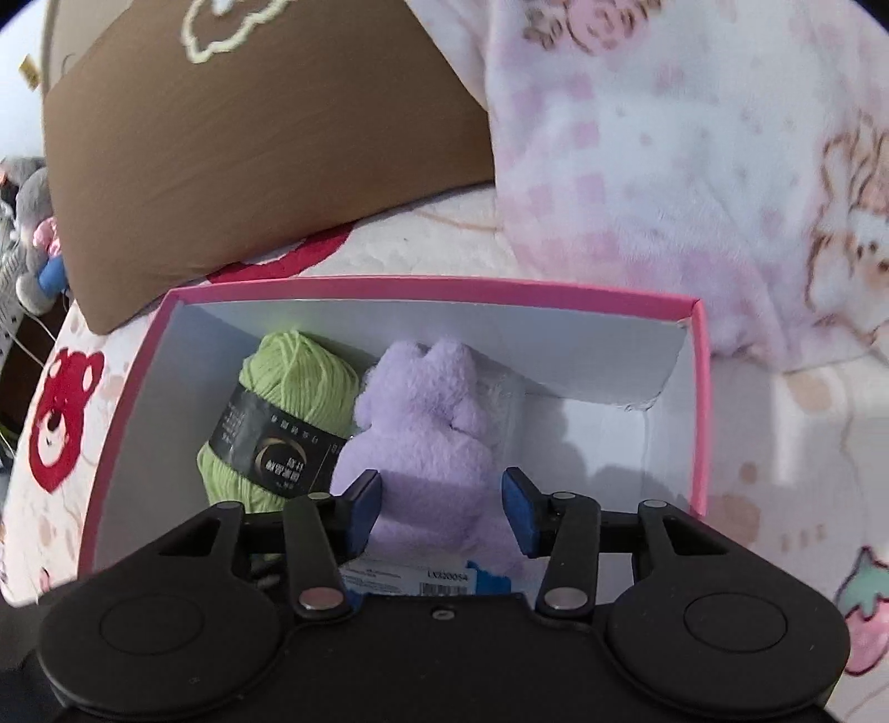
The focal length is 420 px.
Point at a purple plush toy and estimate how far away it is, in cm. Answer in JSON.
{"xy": [418, 412], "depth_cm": 17.0}
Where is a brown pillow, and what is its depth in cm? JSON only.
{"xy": [183, 169], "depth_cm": 25.3}
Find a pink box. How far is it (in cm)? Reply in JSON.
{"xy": [615, 367], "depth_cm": 16.8}
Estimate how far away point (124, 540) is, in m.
0.188
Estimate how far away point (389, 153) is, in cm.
24.2
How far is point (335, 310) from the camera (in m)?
0.185
